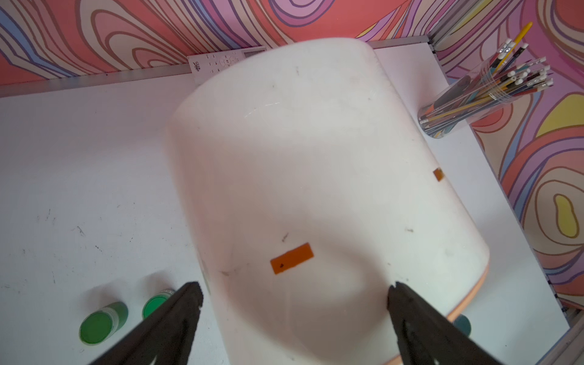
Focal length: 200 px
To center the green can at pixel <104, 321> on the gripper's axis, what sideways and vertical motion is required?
22.1 cm to the left, 15.8 cm down

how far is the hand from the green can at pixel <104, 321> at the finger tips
Approximately 28.4 cm

